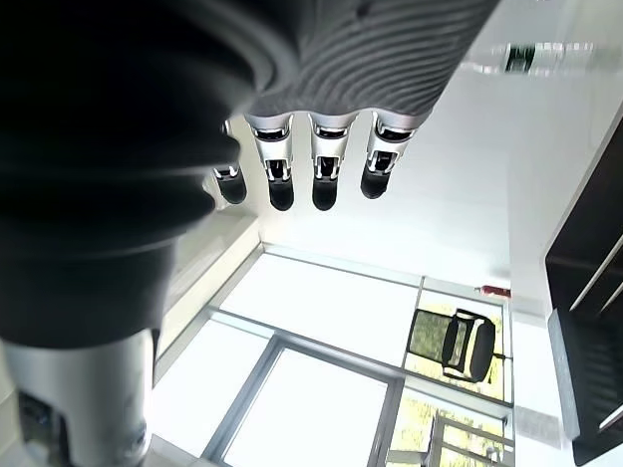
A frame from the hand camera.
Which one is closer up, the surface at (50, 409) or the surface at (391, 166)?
surface at (50, 409)
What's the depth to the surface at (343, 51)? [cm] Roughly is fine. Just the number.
7
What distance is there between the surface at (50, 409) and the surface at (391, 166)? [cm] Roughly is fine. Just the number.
15
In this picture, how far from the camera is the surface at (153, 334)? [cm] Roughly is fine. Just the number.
6
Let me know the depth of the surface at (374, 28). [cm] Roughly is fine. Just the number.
7
